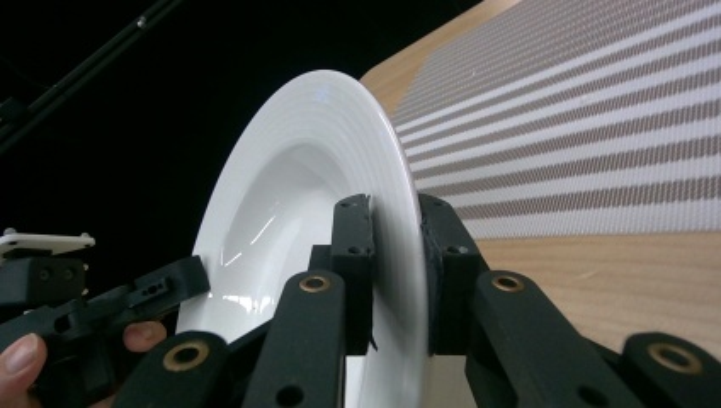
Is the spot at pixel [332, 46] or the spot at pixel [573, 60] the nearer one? The spot at pixel [573, 60]
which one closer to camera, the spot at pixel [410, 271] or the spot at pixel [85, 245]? The spot at pixel [410, 271]
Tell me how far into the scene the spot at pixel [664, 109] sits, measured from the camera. About 17.9 cm
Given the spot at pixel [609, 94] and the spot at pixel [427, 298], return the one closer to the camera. The spot at pixel [427, 298]
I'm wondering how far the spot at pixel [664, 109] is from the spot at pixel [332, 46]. About 140.2 cm
